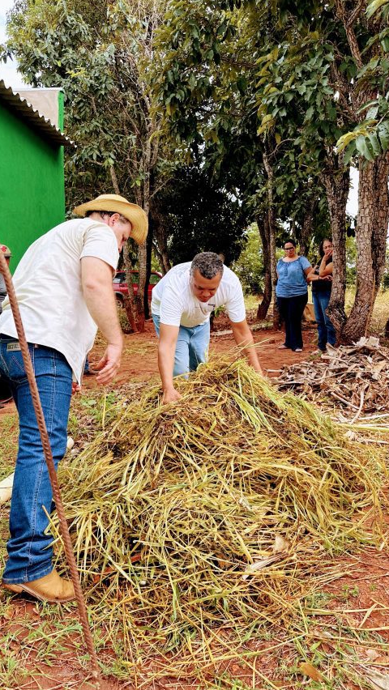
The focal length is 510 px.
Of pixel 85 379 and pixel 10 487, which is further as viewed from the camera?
pixel 85 379

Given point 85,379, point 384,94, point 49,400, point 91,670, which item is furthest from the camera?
point 85,379

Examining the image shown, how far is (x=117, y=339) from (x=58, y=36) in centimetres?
956

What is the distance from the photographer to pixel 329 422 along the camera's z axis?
112 inches

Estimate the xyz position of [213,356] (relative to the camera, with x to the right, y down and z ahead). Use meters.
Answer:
(0.11, 0.07, 2.84)

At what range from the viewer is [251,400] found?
8.38 ft

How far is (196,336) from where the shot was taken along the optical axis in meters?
3.35

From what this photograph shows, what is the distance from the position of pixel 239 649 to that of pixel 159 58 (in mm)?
6538

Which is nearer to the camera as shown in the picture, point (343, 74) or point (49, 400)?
point (49, 400)

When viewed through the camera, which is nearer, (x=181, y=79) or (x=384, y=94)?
(x=384, y=94)

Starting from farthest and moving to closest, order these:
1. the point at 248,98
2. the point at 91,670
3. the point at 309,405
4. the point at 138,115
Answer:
the point at 138,115 > the point at 248,98 > the point at 309,405 > the point at 91,670

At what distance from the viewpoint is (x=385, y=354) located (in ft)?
16.4

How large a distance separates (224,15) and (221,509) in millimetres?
6403

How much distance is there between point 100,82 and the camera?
896 centimetres

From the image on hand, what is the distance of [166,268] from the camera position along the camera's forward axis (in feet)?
44.0

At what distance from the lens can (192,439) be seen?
230 centimetres

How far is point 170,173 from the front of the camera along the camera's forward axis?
1111 cm

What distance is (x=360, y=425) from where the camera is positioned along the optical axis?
3445 mm

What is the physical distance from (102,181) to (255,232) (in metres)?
13.4

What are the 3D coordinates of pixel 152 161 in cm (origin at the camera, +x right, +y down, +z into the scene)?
(-84, -369, 1038)

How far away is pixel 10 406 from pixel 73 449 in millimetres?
1915

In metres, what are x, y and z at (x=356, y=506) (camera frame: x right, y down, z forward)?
(0.78, 0.77, 2.44)

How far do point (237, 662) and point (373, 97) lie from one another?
5.59m
